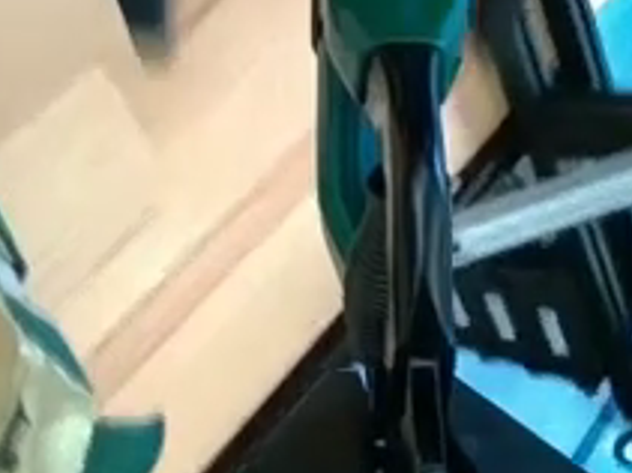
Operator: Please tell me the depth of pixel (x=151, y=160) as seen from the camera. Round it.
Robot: About 41 cm.
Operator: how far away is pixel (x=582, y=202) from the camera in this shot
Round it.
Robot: About 52 cm.
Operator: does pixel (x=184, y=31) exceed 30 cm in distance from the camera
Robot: Yes.
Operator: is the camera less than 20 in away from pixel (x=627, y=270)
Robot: No.
